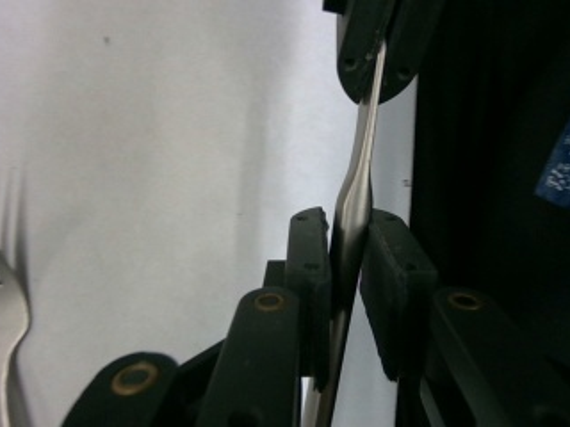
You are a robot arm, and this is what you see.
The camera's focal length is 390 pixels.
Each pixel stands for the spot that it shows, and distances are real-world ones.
How much is the distance from pixel (433, 376) to pixel (260, 274)?
Around 9.4 centimeters, point to point.
For this image, determine the depth of pixel (136, 161).
15.7 centimeters.
What's the depth to pixel (107, 280)?
Depth: 15.4 centimeters.
